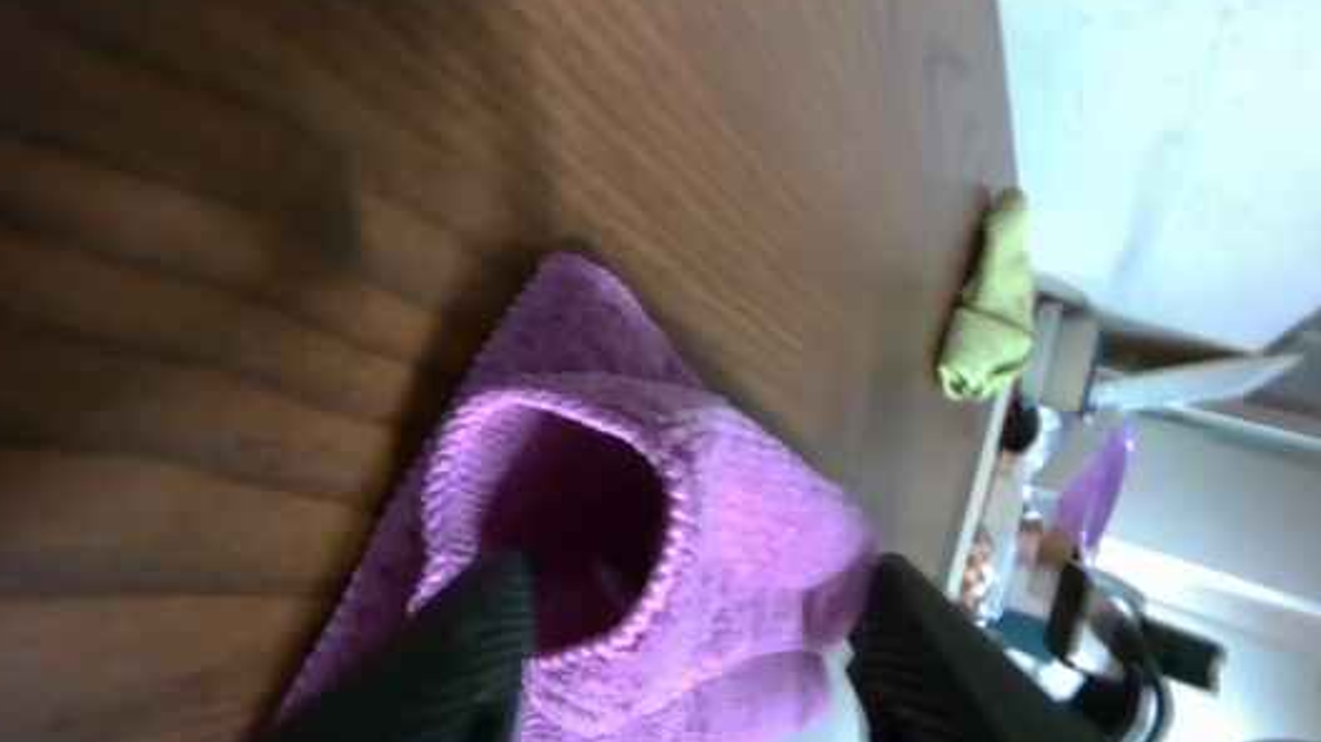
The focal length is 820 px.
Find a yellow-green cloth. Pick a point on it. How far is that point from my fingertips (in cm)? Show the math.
Where the fingertips would meet: at (680, 590), depth ~ 9.5 cm
Yellow-green cloth: at (986, 354), depth ~ 62.3 cm
Forward = object depth - fingertip depth = 62.3 - 9.5 = 52.8 cm
Right of the fingertips ~ 22.9 cm
Down from the fingertips ~ 0.6 cm
Straight-line distance = sqrt(forward**2 + right**2 + down**2) = sqrt(52.8**2 + 22.9**2 + 0.6**2) = 57.6 cm
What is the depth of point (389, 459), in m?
0.137
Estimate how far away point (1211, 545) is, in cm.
258.4
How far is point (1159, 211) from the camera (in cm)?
86.9
